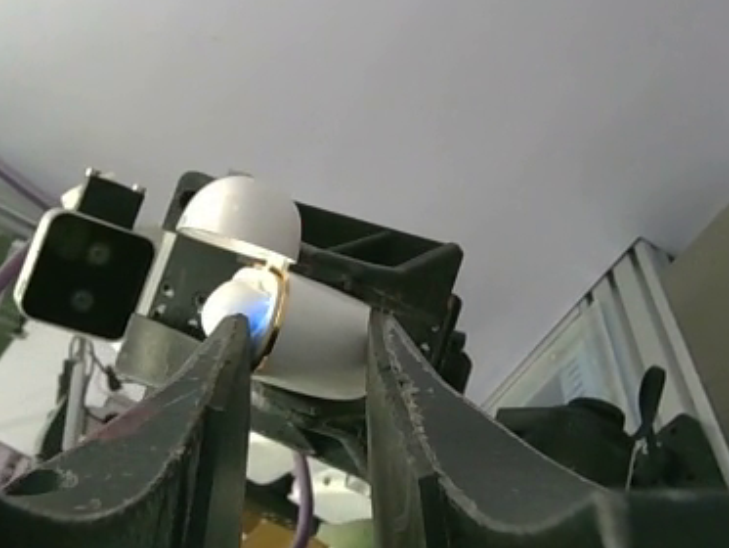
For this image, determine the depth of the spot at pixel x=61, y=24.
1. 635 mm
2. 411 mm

1

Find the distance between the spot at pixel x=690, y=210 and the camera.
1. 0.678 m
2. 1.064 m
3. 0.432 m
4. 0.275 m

1

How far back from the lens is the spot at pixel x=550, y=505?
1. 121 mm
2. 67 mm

2

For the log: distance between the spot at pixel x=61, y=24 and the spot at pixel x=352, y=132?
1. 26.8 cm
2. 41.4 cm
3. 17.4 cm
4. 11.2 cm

1

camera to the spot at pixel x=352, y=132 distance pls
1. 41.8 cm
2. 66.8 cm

2

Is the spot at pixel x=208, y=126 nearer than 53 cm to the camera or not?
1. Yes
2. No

2

